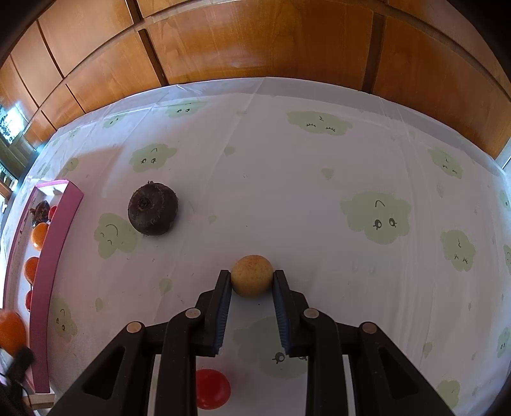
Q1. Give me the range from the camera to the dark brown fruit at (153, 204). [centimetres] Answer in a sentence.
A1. Measured from the camera, the dark brown fruit at (153, 204) is 13.7cm away.

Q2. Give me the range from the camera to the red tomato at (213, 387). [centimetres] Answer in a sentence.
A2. Measured from the camera, the red tomato at (213, 387) is 8.1cm away.

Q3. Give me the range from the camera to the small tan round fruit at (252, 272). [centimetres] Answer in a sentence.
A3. Measured from the camera, the small tan round fruit at (252, 272) is 11.0cm away.

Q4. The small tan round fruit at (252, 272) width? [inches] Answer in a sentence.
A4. The span of the small tan round fruit at (252, 272) from edge to edge is 1.0in.

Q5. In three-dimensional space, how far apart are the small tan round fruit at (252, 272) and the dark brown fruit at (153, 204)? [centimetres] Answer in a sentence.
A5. The real-world distance between the small tan round fruit at (252, 272) and the dark brown fruit at (153, 204) is approximately 9.1cm.

